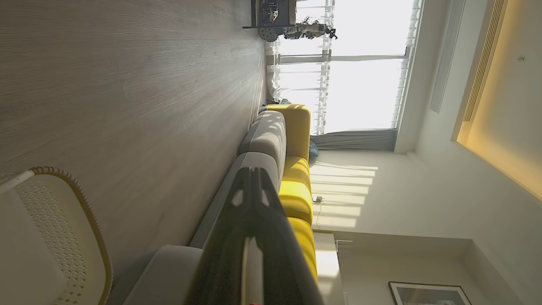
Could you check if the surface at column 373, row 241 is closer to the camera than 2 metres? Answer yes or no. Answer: No
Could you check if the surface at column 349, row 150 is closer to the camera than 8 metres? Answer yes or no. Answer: Yes
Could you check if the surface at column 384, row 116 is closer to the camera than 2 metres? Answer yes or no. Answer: No
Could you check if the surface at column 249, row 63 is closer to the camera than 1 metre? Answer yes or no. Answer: No
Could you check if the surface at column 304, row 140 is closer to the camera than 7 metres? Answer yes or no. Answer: Yes
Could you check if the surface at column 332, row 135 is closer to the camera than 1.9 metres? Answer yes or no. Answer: No
